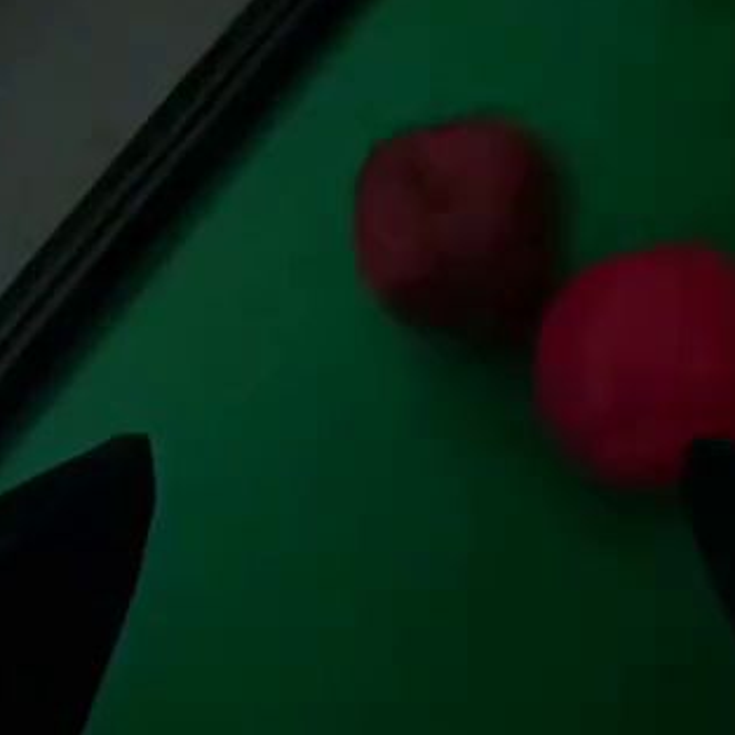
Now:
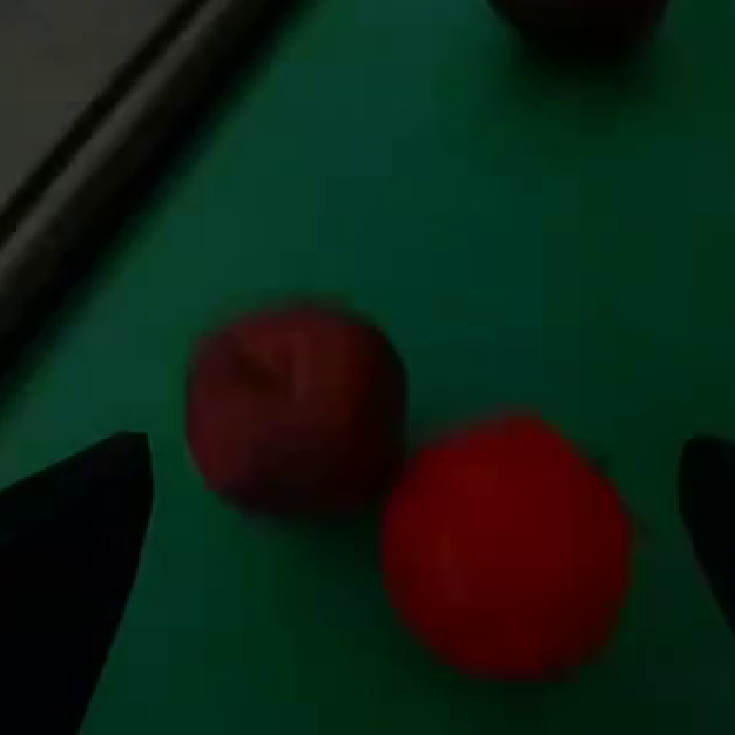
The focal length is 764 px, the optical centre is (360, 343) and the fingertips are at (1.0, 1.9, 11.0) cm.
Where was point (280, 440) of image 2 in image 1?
[442, 240]
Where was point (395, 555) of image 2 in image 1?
[546, 360]
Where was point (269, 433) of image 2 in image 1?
[432, 235]
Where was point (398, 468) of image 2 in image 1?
[555, 288]
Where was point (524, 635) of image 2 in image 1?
[669, 434]
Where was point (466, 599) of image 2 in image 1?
[614, 397]
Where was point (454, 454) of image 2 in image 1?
[612, 273]
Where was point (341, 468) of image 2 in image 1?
[499, 275]
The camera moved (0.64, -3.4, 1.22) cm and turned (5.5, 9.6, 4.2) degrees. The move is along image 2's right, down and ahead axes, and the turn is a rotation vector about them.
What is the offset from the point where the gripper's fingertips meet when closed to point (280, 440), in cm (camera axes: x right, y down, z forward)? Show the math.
Same point in image 1: (442, 240)
Lens distortion: small
Without the rotation = (442, 240) rotated by (-5.5, -9.6, -4.2) degrees = (308, 313)
Parallax in y = 313 - 440 = -127 px
Pixels from centre = 313 - 343 = -30 px
Depth = (focal length * move down - pixels from centre * move ahead) / parallax = (764 * (-3.4) - (-30) * 1.22) / (-127) = (-2597.6 - (-36.6)) / (-127) = -2561 / (-127) = 20.2 cm
Right of the camera = (x - centre x) * depth / focal length = (280 - 360) * 20.2 / 764 = -2.1 cm
Down from the camera = (y - centre y) * depth / focal length = (440 - 343) * 20.2 / 764 = 2.6 cm
From the fingertips = (right, down, depth) - fingertips = (-2.1, 2.6, 20.2) - (1.0, 1.9, 11.0) = (-3.1, 0.7, 9.2) cm
If I closed now, would that point be between the fingertips? no
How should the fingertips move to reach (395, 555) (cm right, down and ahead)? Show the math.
Same point in image 1: (546, 360)
Lens distortion: small
Without the rotation = (546, 360) rotated by (-5.5, -9.6, -4.2) degrees = (419, 424)
Parallax in y = 424 - 555 = -131 px
Pixels from centre = 424 - 343 = 81 px
Depth = (focal length * move down - pixels from centre * move ahead) / parallax = (764 * (-3.4) - 81 * 1.22) / (-131) = (-2597.6 - 98.82) / (-131) = -2696.42 / (-131) = 20.6 cm
Right of the camera = (x - centre x) * depth / focal length = (395 - 360) * 20.6 / 764 = 0.9 cm
Down from the camera = (y - centre y) * depth / focal length = (555 - 343) * 20.6 / 764 = 5.7 cm
From the fingertips = (right, down, depth) - fingertips = (0.9, 5.7, 20.6) - (1.0, 1.9, 11.0) = (-0.1, 3.8, 9.6) cm
If I closed now, would that point be between the fingertips? no
